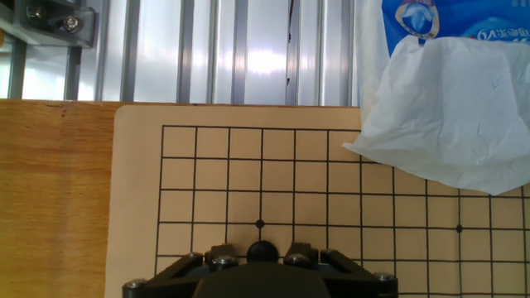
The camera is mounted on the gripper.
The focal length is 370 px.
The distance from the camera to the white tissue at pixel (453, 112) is 233 millimetres.
